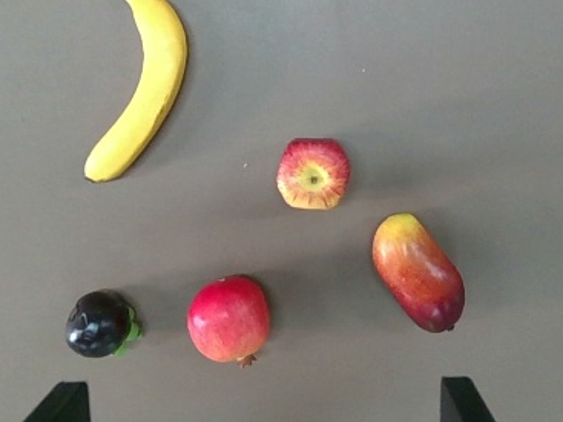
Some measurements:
- If the curved yellow banana drifted to the left in the image and the oval red-and-yellow fruit located at (x=413, y=264) didn't move, would the two get closer horizontally?
a: yes b: no
- b
- After rotating the frame by 180°, which direction from the curved yellow banana, left or right, would you look to find the oval red-and-yellow fruit located at (x=413, y=264)?
a: right b: left
- b
